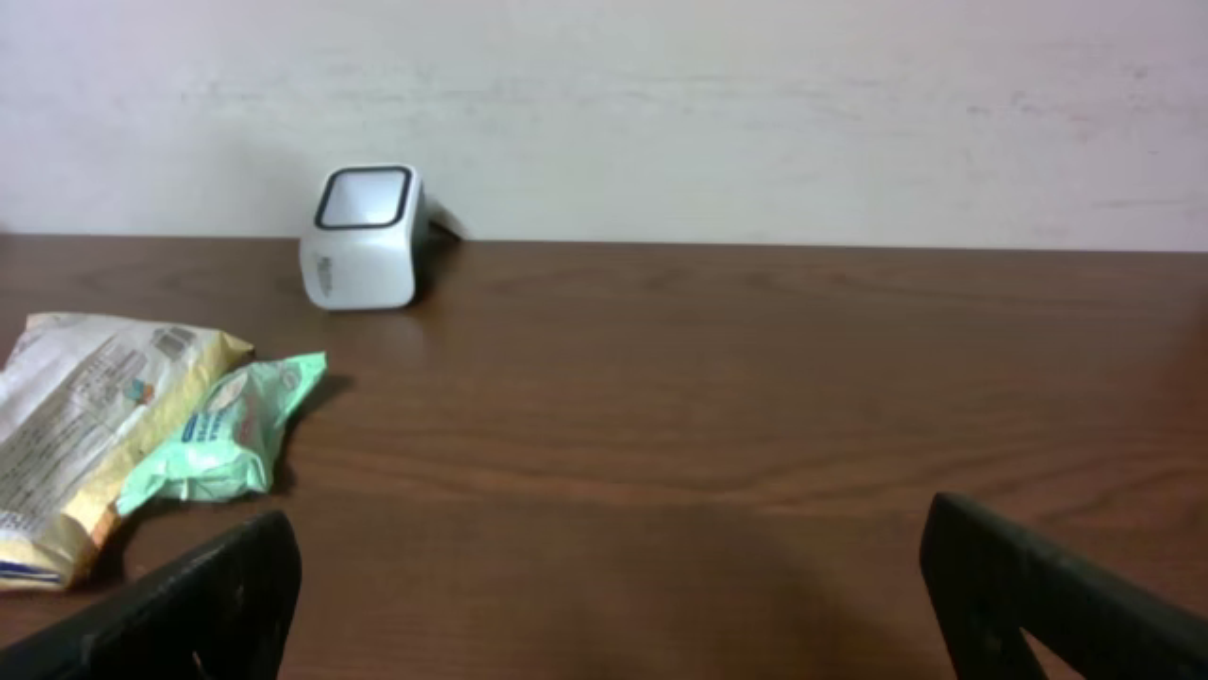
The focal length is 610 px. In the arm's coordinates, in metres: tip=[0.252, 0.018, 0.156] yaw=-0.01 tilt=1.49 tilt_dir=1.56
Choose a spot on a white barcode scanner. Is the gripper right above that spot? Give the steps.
White barcode scanner: at (363, 244)
Spot straight below the gripper: below the picture
Error right in the picture ≈ -0.184 m
Error up in the picture ≈ 0.378 m
Picture right, in the arm's axes = (cos(yaw), sin(yaw)) = (cos(-0.01), sin(-0.01)) = (1.000, -0.010)
Picture up, in the arm's axes = (-sin(yaw), cos(yaw)) = (0.010, 1.000)
Move = error right * picture right + error up * picture up = -0.184 * (1.000, -0.010) + 0.378 * (0.010, 1.000) = (-0.180, 0.380) m
Goal = tip + move = (0.252, 0.018) + (-0.180, 0.380) = (0.072, 0.398) m
Length of the move = sqrt((-0.180)^2 + 0.380^2) = 0.420 m
Lined up (within 0.02 m)? 0.420 >= 0.02, so no
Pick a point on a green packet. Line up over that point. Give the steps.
Green packet: at (212, 461)
Spot straight below the gripper: below the picture
Error right in the picture ≈ -0.197 m
Error up in the picture ≈ 0.169 m
Picture right, in the arm's axes = (cos(yaw), sin(yaw)) = (cos(-0.01), sin(-0.01)) = (1.000, -0.010)
Picture up, in the arm's axes = (-sin(yaw), cos(yaw)) = (0.010, 1.000)
Move = error right * picture right + error up * picture up = -0.197 * (1.000, -0.010) + 0.169 * (0.010, 1.000) = (-0.195, 0.171) m
Goal = tip + move = (0.252, 0.018) + (-0.195, 0.171) = (0.057, 0.189) m
Length of the move = sqrt((-0.195)^2 + 0.171^2) = 0.259 m
Lined up already (within 0.02 m)? 0.259 >= 0.02, so no
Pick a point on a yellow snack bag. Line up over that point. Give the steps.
Yellow snack bag: at (106, 378)
Spot straight below the gripper: below the picture
Error right in the picture ≈ -0.270 m
Error up in the picture ≈ 0.209 m
Picture right, in the arm's axes = (cos(yaw), sin(yaw)) = (cos(-0.01), sin(-0.01)) = (1.000, -0.010)
Picture up, in the arm's axes = (-sin(yaw), cos(yaw)) = (0.010, 1.000)
Move = error right * picture right + error up * picture up = -0.270 * (1.000, -0.010) + 0.209 * (0.010, 1.000) = (-0.268, 0.212) m
Goal = tip + move = (0.252, 0.018) + (-0.268, 0.212) = (-0.016, 0.230) m
Length of the move = sqrt((-0.268)^2 + 0.212^2) = 0.342 m
Lined up already (within 0.02 m)? 0.342 >= 0.02, so no
